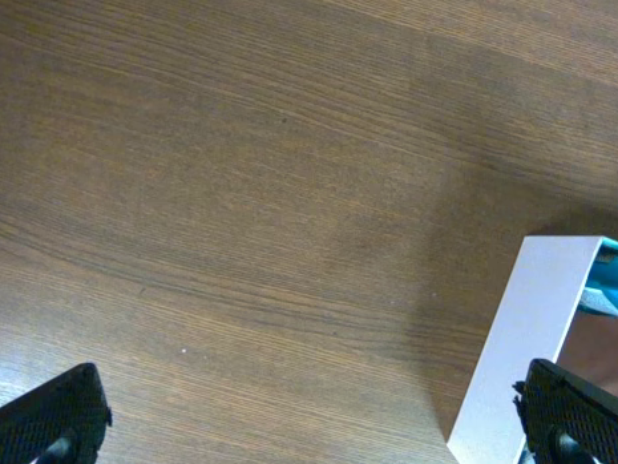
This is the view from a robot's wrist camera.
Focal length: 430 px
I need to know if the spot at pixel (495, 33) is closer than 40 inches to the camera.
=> Yes
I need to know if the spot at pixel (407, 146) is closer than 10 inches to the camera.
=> No
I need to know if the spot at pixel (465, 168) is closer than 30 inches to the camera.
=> Yes
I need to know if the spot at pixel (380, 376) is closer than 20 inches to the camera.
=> Yes
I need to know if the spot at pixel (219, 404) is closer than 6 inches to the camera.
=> No
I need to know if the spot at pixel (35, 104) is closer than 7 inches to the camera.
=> No
